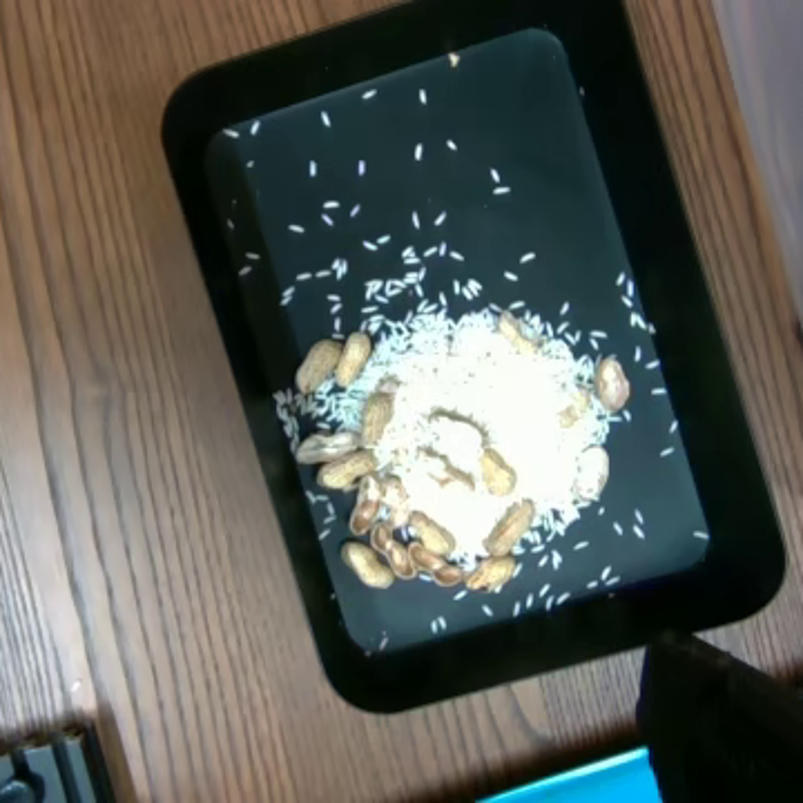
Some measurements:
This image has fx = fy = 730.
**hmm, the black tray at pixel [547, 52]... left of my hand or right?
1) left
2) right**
2) right

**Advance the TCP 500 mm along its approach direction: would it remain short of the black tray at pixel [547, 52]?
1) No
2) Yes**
1) No

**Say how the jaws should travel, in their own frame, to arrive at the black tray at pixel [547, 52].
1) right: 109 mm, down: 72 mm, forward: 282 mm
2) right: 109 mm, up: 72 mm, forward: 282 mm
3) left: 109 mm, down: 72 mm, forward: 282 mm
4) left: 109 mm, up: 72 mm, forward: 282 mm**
2) right: 109 mm, up: 72 mm, forward: 282 mm

